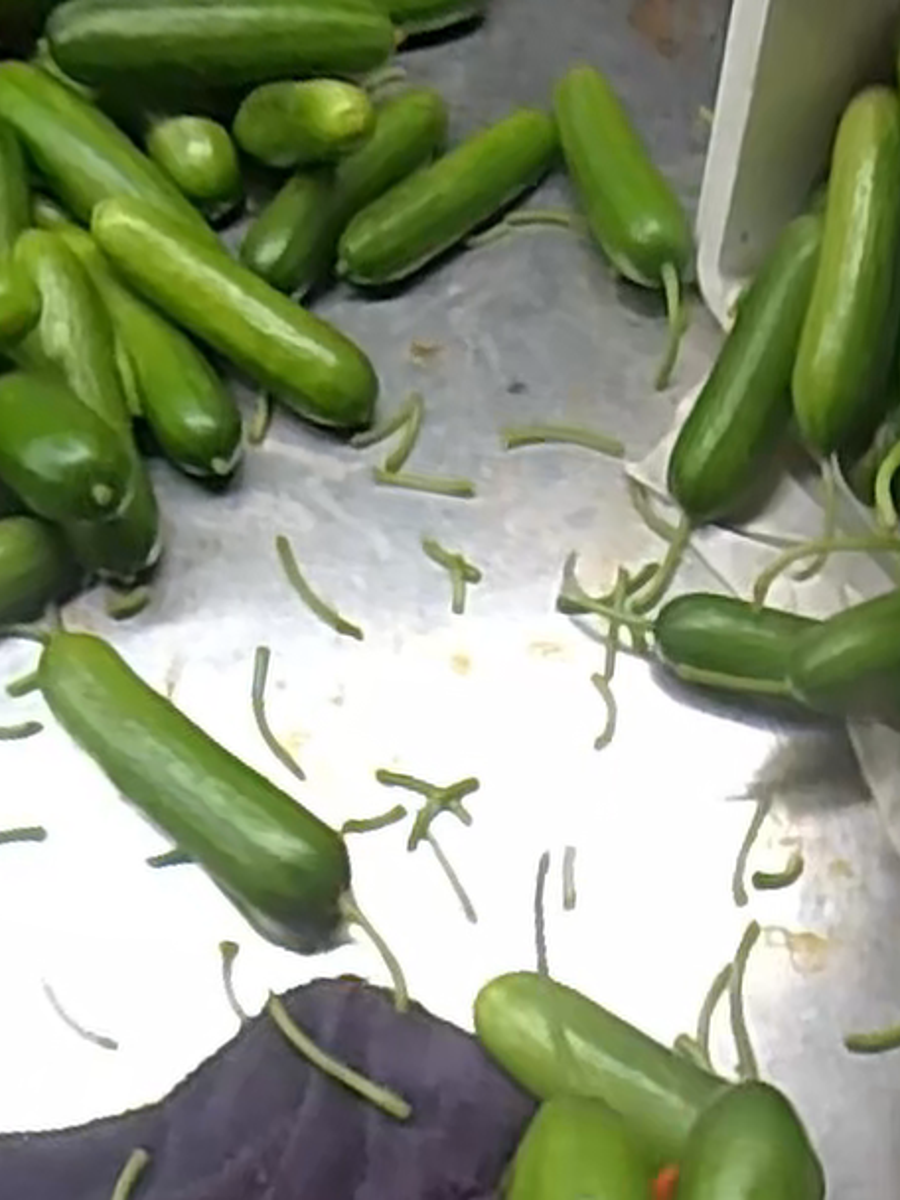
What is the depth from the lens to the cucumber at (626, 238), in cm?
59.0
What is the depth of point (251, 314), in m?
0.520
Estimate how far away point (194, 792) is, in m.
0.445
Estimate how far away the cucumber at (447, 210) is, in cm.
59.0
